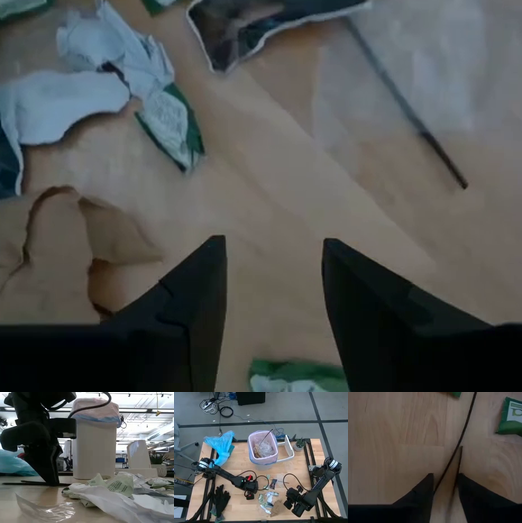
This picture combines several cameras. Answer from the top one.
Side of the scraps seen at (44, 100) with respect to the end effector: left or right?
left
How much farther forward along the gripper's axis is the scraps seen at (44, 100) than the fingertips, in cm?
11.0 centimetres
